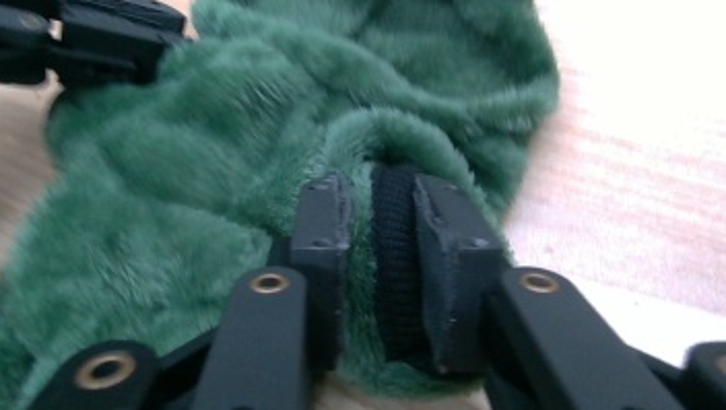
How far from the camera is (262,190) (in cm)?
11.3

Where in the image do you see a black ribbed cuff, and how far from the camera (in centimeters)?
[397,252], 9.3 centimeters

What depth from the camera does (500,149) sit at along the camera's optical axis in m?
0.11

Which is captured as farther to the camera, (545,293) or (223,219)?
(223,219)

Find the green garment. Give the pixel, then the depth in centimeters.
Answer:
(246, 116), 12.9 centimeters

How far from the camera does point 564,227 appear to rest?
0.399 feet

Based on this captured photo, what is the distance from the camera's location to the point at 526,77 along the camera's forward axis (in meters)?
0.12

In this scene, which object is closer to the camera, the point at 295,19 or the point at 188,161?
the point at 188,161

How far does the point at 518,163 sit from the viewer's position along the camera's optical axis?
0.367 feet

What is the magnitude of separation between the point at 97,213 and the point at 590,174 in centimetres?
13.5

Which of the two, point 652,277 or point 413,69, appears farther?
point 413,69

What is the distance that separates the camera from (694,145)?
124mm

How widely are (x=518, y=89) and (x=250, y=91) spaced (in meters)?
0.07

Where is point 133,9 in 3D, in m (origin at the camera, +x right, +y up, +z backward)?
(-0.080, 0.068, -0.149)

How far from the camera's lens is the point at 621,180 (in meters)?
0.12

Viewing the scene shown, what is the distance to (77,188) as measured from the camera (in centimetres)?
11.7

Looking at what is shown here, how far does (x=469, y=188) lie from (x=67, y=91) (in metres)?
0.14

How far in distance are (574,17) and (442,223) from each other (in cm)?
10.9

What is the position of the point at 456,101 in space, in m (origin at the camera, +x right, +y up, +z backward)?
(0.024, 0.027, -0.117)
